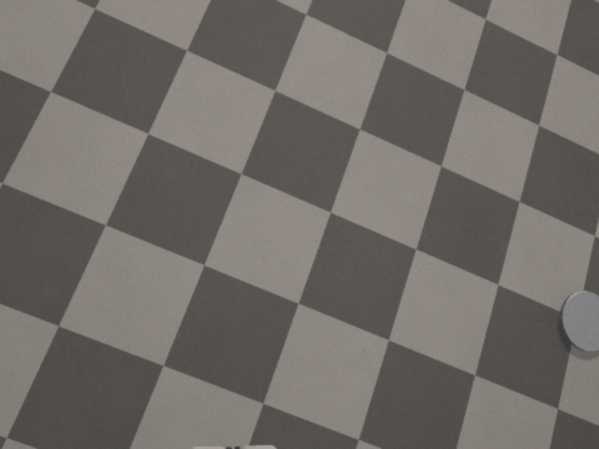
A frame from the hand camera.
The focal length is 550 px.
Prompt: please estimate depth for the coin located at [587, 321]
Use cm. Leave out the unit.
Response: 25.0

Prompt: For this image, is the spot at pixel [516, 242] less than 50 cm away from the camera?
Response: yes

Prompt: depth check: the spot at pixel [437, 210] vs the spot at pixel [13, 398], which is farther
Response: spot at pixel [437, 210]

